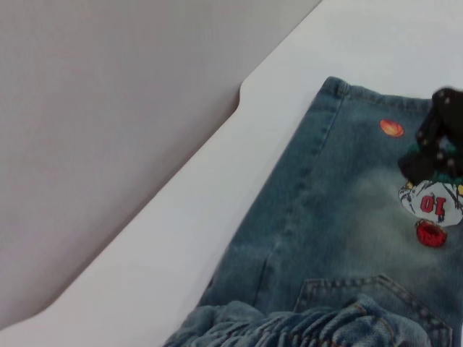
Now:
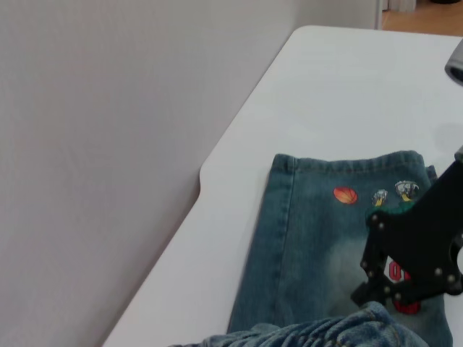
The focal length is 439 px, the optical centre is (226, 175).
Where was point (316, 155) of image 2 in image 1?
[369, 85]
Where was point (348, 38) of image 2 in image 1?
out of view
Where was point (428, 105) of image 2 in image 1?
out of view
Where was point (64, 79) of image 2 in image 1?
out of view
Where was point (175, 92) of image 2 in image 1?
out of view
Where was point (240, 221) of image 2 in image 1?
[276, 132]
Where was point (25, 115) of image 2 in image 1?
out of view
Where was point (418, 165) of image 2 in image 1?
out of view
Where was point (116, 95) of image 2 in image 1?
out of view
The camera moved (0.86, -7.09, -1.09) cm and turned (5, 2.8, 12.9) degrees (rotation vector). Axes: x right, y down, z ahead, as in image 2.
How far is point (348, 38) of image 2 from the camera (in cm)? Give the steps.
In image 1: out of view, so can't triangulate
Estimated depth ≈ 76.0 cm
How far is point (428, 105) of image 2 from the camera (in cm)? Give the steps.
In image 1: out of view, so can't triangulate
Estimated depth ≈ 61.2 cm
